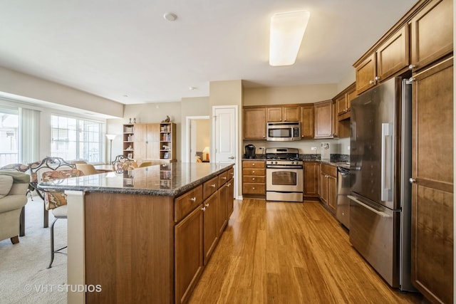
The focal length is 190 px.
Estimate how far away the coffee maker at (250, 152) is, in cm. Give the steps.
Edges: (250, 144), (250, 158)
True size ≈ 36.4 cm
Apparent size = 158 - 144 = 14 px
Distance from the camera = focal length * true size / apparent size = 190 * 36.4 / 14 = 494.0 cm
